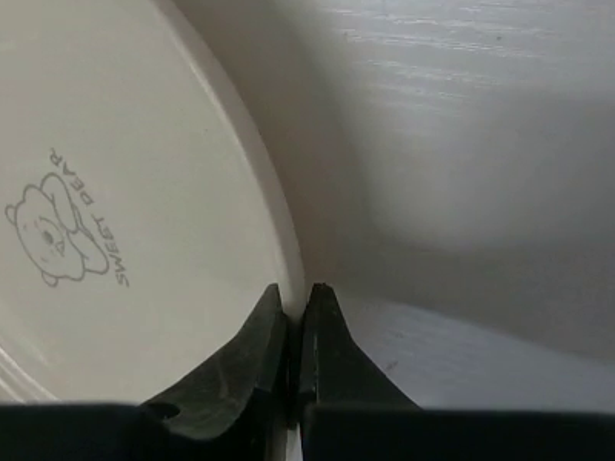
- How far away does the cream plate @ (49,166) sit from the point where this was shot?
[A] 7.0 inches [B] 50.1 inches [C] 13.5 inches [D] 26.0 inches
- A
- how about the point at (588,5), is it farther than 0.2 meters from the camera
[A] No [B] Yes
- A
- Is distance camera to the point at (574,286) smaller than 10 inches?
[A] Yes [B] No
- A
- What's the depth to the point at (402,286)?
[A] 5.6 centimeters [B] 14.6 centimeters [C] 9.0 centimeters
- B
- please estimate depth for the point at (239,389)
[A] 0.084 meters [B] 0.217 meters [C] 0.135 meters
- A
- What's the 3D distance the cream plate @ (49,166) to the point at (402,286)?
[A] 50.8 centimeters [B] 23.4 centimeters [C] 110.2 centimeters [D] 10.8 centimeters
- D
